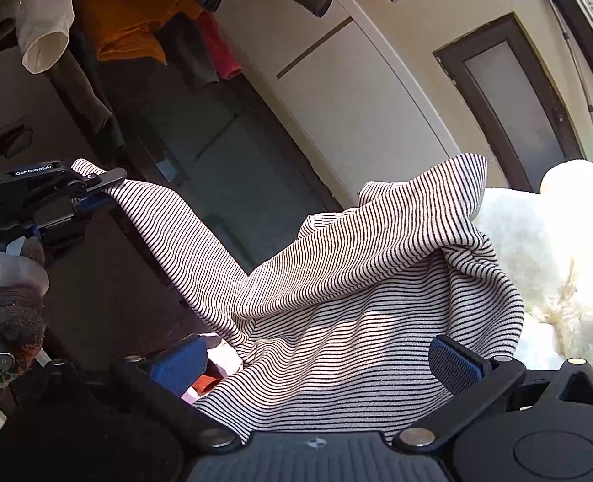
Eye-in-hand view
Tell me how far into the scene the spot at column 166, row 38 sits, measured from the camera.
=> The spot at column 166, row 38 sits about 84.0 centimeters away.
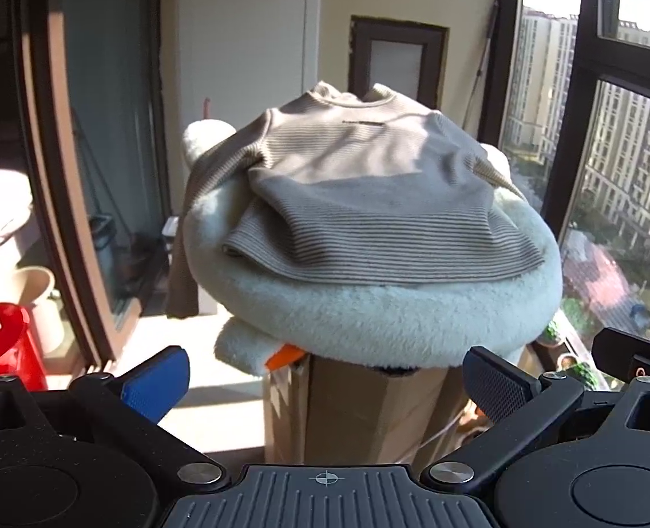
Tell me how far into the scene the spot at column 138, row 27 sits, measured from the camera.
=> The spot at column 138, row 27 sits about 148.7 centimeters away.
